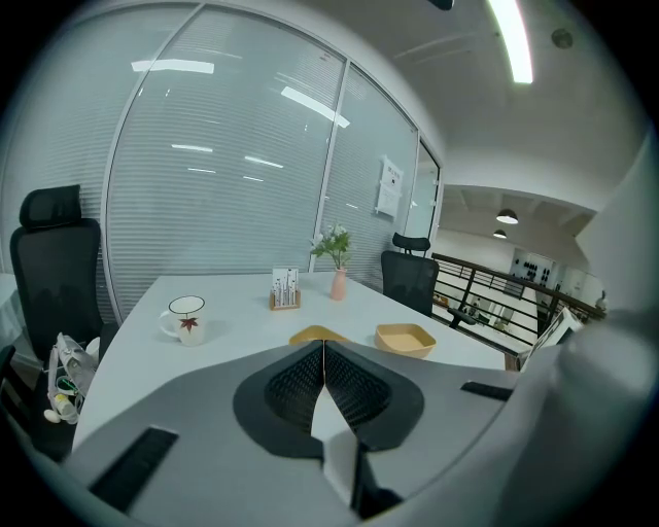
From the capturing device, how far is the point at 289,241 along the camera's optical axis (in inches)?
33.27

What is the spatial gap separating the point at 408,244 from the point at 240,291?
1.324 metres

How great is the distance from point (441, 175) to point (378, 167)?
172.6cm

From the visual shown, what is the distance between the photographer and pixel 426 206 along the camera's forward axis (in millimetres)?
1863

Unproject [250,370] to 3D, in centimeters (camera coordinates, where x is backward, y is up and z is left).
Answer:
(-6.5, -5.4, 3.8)

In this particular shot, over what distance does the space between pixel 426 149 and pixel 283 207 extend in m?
2.113

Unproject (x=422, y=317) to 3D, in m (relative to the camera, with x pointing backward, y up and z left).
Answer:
(-0.568, -0.226, -0.404)

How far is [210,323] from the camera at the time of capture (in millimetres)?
344

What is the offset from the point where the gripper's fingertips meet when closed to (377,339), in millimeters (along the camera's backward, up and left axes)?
(-264, -146, -127)

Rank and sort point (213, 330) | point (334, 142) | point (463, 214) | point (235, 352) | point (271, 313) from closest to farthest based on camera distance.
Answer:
point (235, 352) → point (213, 330) → point (271, 313) → point (334, 142) → point (463, 214)

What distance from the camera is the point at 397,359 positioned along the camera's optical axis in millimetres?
75

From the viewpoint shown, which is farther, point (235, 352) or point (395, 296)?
point (395, 296)

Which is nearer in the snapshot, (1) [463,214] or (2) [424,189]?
(2) [424,189]

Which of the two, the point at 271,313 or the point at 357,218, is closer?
the point at 271,313

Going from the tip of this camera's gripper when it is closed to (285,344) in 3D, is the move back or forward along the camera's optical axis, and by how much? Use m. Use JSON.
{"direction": "forward", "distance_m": 0.236}

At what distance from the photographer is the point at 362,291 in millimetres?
773

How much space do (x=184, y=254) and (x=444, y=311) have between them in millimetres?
3400

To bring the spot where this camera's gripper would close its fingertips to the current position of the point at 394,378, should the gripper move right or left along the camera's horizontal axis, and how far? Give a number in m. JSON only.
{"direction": "right", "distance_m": 0.023}

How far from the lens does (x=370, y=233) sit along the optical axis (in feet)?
4.024

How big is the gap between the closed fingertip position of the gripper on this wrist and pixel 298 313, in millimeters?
412

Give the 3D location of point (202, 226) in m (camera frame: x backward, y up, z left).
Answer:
(-0.577, 0.164, 0.552)

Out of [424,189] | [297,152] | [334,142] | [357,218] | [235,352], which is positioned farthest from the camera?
[424,189]

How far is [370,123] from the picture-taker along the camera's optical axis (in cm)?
92.3

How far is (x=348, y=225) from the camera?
1066 millimetres

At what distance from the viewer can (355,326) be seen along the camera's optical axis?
0.466 m

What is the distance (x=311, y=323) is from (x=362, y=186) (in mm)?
1006

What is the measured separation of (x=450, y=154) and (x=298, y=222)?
2900 millimetres
